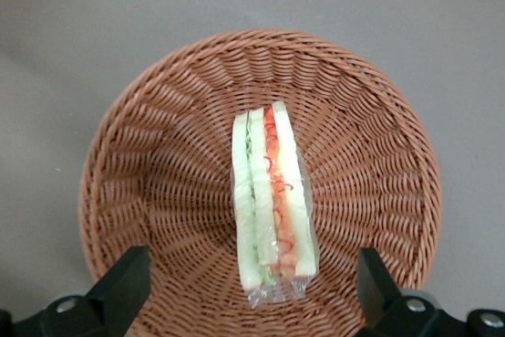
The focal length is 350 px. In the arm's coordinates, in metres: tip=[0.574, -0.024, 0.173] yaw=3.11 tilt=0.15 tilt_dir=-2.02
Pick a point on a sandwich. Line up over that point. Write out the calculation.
Sandwich: at (272, 200)
Going straight down, the gripper lands at: (256, 217)
Offset right in the picture ~ 0.011 m
Offset up in the picture ~ 0.009 m
Picture right, in the arm's axes = (cos(yaw), sin(yaw)) = (cos(3.11), sin(3.11)) = (-1.000, 0.032)
Picture up, in the arm's axes = (-sin(yaw), cos(yaw)) = (-0.032, -1.000)
Move = offset right * picture right + offset up * picture up = 0.011 * (-1.000, 0.032) + 0.009 * (-0.032, -1.000) = (-0.011, -0.009) m
New position = tip + move = (0.574, -0.024) + (-0.011, -0.009) = (0.563, -0.033) m
Length of the move = sqrt((-0.011)**2 + (-0.009)**2) = 0.014 m
Lined up before the move (within 0.02 m)? 0.014 < 0.02, so yes
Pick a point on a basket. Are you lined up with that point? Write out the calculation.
Basket: at (153, 153)
Going straight down, the gripper lands at: (256, 217)
Offset right in the picture ~ -0.094 m
Offset up in the picture ~ 0.036 m
Picture right, in the arm's axes = (cos(yaw), sin(yaw)) = (cos(3.11), sin(3.11)) = (-1.000, 0.032)
Picture up, in the arm's axes = (-sin(yaw), cos(yaw)) = (-0.032, -1.000)
Move = offset right * picture right + offset up * picture up = -0.094 * (-1.000, 0.032) + 0.036 * (-0.032, -1.000) = (0.093, -0.039) m
New position = tip + move = (0.574, -0.024) + (0.093, -0.039) = (0.667, -0.063) m
Length of the move = sqrt(0.093**2 + (-0.039)**2) = 0.101 m
Lined up (within 0.02 m)? 0.101 >= 0.02, so no
